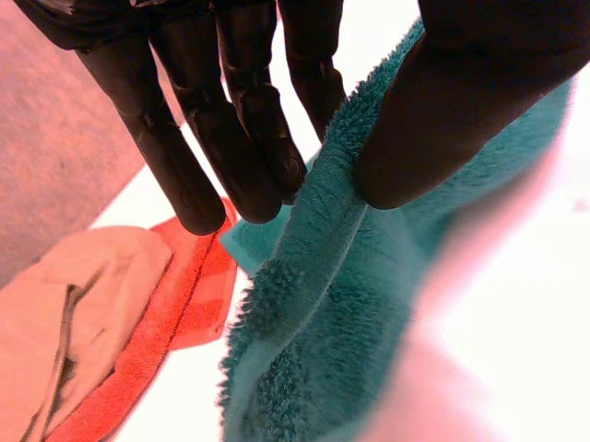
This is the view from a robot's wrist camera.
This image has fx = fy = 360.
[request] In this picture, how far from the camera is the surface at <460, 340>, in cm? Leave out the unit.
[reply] 21.8
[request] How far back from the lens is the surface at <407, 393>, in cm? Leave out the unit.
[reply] 21.2
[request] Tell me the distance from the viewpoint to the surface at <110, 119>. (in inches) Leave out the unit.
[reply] 25.1
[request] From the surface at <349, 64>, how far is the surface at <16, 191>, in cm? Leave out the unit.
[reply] 55.5
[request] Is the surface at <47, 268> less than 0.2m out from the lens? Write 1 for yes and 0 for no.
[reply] 0
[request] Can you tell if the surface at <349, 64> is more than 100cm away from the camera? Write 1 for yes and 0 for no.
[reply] 0
